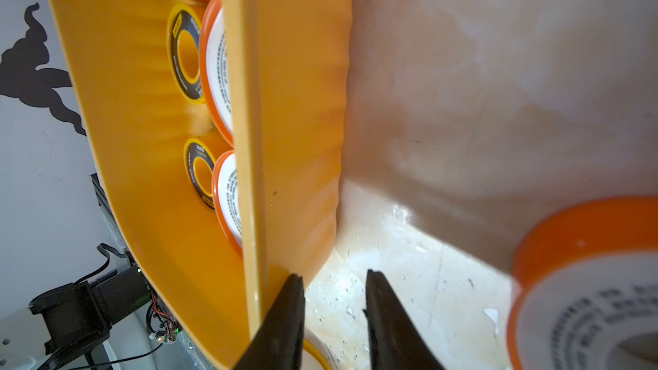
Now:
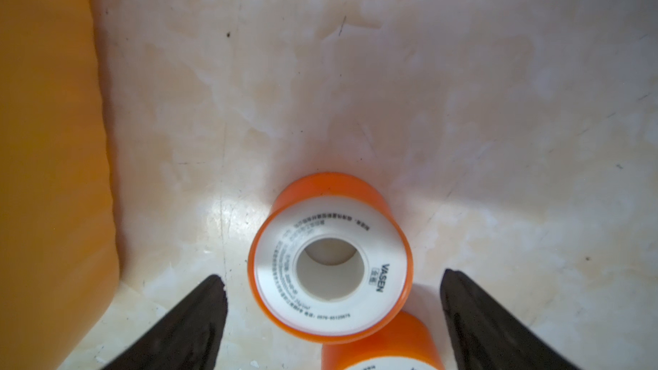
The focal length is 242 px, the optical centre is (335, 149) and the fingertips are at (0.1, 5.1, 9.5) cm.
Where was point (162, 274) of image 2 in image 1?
[367, 251]
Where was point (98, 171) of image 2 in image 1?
[334, 141]
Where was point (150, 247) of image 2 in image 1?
[360, 221]
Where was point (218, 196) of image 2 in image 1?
[450, 189]
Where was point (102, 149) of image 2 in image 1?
[341, 117]
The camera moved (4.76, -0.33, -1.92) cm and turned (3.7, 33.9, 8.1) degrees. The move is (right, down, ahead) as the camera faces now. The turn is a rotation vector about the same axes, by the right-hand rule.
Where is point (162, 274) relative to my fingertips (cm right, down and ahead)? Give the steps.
Same point in image 1: (367, 251)
Lens distortion: small
Without the rotation = (367, 251) rotated by (-3.7, -33.9, -8.1) degrees = (232, 285)
Disparity in x = 232 - 162 = 70 px
Pixels from centre = 232 - 335 = -103 px
Depth = (focal length * move right - pixels from centre * move ahead) / disparity = (242 * 4.76 - (-103) * (-1.92)) / 70 = (1151.92 - 197.76) / 70 = 954.16 / 70 = 13.6 cm
Right of the camera ~ -9.7 cm
Down from the camera ~ 6.5 cm
From the fingertips = (right, down, depth) - fingertips = (-9.7, 6.5, 13.6) - (0.1, 5.1, 9.5) = (-9.8, 1.4, 4.1) cm
Between the fingers? no
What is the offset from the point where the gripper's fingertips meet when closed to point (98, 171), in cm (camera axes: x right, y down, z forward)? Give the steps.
Same point in image 1: (334, 141)
Lens distortion: small
Without the rotation = (334, 141) rotated by (-3.7, -33.9, -8.1) degrees = (171, 169)
Disparity in x = 171 - 98 = 73 px
Pixels from centre = 171 - 335 = -164 px
Depth = (focal length * move right - pixels from centre * move ahead) / disparity = (242 * 4.76 - (-164) * (-1.92)) / 73 = (1151.92 - 314.88) / 73 = 837.04 / 73 = 11.5 cm
Right of the camera = (x - centre x) * depth / focal length = (98 - 335) * 11.5 / 242 = -11.3 cm
Down from the camera = (y - centre y) * depth / focal length = (171 - 149) * 11.5 / 242 = 1.0 cm
From the fingertips = (right, down, depth) - fingertips = (-11.3, 1.0, 11.5) - (0.1, 5.1, 9.5) = (-11.4, -4.1, 2.0) cm
Between the fingers? no
